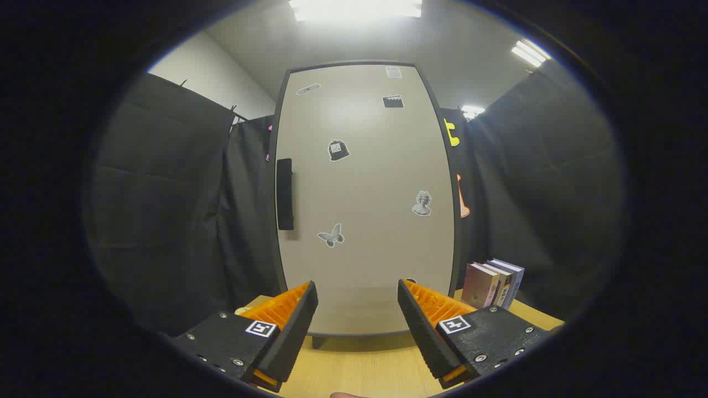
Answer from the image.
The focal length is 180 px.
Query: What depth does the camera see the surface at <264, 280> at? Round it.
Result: Approx. 90 cm.
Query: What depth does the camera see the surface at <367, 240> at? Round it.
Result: Approx. 29 cm.
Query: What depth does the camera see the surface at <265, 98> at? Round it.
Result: Approx. 210 cm.
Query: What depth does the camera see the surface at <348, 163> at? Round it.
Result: Approx. 30 cm.
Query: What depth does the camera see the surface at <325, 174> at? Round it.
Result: Approx. 30 cm.
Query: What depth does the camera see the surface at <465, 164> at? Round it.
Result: Approx. 92 cm.
